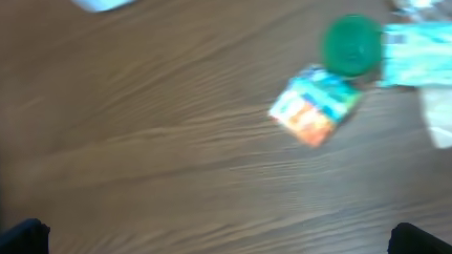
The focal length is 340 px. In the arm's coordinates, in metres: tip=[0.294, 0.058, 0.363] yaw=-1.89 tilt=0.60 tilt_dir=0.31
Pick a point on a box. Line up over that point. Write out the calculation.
Box: at (315, 107)
Going straight down, the gripper lands at: (334, 153)
Gap right in the picture ≈ -0.021 m
Gap up in the picture ≈ 0.060 m
Picture right, in the arm's axes = (cos(yaw), sin(yaw)) = (cos(-1.89), sin(-1.89)) = (-0.314, -0.949)
Picture up, in the arm's axes = (-sin(yaw), cos(yaw)) = (0.949, -0.314)
Move = gap right · picture right + gap up · picture up = -0.021 · (-0.314, -0.949) + 0.060 · (0.949, -0.314) = (0.064, 0.001) m
New position = tip + move = (0.294, 0.058) + (0.064, 0.001) = (0.358, 0.059) m
Distance to move = √(0.064² + 0.001²) = 0.064 m
Already lined up (within 0.02 m)? 0.064 ≥ 0.02, so no
